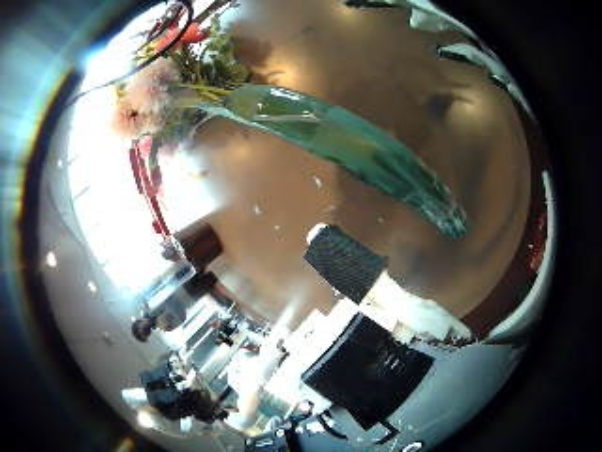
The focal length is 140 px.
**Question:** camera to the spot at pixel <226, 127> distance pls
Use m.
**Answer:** 0.161 meters

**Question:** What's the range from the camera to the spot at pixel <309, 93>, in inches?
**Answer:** 4.0 inches

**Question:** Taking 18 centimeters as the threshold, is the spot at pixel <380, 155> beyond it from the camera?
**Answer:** No

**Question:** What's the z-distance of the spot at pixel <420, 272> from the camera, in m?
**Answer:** 0.129 meters

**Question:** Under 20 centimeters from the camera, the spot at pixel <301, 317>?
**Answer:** No

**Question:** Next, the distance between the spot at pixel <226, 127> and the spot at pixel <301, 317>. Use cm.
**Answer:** 43.7 centimeters

